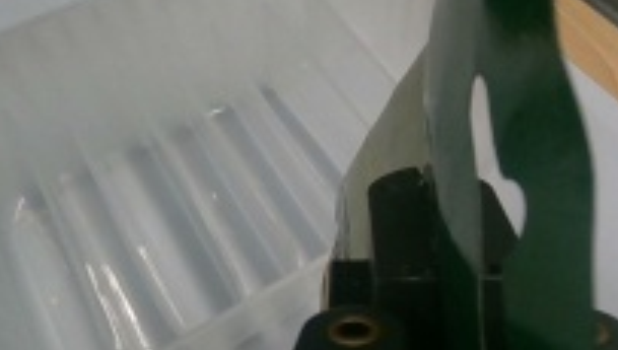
depth from camera for point <153, 147>
[mm]
Answer: approximately 358 mm
In this picture, how far from the camera is point <254, 138>, in mm?
Answer: approximately 356 mm
How far away from the viewer does point <47, 22> sit, in mm?
Answer: approximately 295 mm
